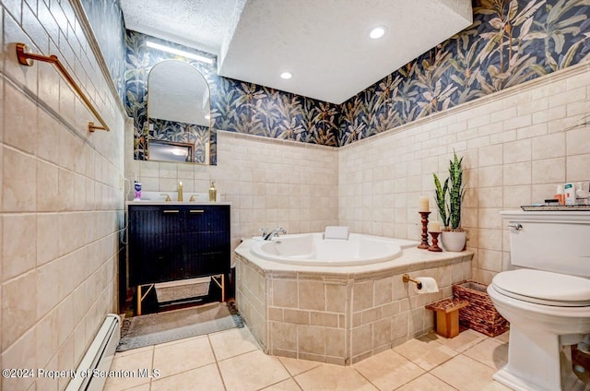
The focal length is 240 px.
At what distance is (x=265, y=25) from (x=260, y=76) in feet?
2.51

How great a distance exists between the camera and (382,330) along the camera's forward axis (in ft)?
5.02

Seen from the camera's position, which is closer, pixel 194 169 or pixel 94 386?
pixel 94 386

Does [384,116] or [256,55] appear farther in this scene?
[384,116]

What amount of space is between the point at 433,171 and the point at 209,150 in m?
2.34

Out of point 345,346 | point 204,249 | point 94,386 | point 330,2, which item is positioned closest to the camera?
point 94,386

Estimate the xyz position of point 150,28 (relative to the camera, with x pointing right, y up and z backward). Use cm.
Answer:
(-142, 164, -236)

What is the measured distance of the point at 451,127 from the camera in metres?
2.21

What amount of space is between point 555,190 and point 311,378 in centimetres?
194

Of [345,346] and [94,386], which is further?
[345,346]

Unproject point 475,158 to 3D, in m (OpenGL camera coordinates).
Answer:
(1.53, 0.32, -2.04)

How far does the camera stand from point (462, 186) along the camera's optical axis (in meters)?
2.12

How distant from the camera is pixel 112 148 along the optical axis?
69.1 inches

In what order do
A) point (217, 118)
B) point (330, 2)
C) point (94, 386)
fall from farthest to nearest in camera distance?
1. point (217, 118)
2. point (330, 2)
3. point (94, 386)

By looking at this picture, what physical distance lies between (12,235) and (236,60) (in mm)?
2406

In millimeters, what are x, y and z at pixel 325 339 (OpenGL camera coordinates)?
(185, -864, -1438)

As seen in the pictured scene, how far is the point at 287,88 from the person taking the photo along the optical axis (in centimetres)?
309

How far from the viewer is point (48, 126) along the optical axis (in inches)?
31.0

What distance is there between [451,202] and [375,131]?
1272 mm

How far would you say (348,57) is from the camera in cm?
245

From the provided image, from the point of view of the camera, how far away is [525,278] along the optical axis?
129 cm

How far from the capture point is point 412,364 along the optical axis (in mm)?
1416

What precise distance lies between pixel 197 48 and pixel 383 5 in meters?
1.94
